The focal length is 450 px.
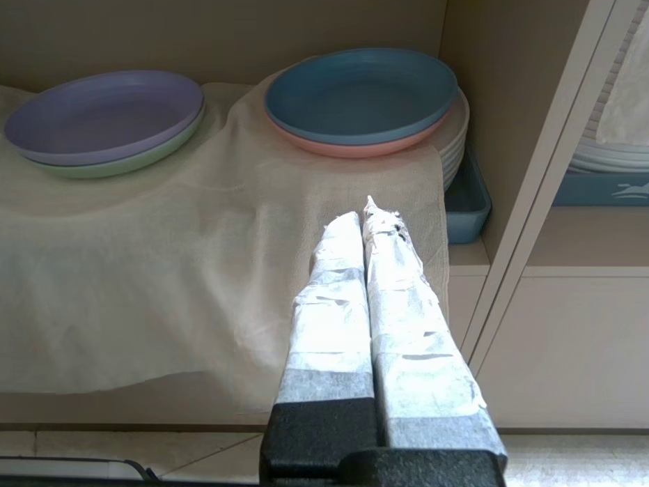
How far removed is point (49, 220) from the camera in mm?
380

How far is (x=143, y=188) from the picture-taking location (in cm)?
39.7

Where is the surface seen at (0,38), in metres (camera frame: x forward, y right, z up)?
(0.595, -0.433, 0.274)

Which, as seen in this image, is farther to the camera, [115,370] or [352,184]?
[115,370]

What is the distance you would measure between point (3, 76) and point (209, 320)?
50.8 centimetres

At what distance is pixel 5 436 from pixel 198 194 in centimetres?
62.4

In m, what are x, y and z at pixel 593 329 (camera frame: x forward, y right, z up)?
(0.475, 0.288, -0.092)

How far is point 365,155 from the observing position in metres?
0.401

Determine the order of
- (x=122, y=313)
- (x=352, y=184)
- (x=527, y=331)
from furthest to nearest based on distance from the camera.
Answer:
(x=527, y=331), (x=122, y=313), (x=352, y=184)

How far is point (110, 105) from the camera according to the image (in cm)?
51.1

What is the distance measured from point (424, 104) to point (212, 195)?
226 mm

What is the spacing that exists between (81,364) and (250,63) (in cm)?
43.8

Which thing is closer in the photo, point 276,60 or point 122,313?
point 122,313

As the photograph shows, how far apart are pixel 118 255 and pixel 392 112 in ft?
0.959

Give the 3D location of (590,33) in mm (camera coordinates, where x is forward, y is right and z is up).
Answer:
(274, 164, 130)

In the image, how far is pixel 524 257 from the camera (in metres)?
0.403

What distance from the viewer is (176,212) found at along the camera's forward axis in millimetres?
391

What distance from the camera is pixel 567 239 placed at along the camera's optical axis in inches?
17.14

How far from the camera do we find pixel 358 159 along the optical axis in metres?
0.408

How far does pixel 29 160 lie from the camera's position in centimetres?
42.7

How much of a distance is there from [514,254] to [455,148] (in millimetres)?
112

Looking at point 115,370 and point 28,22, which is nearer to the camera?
point 115,370

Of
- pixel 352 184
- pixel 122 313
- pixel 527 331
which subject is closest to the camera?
pixel 352 184
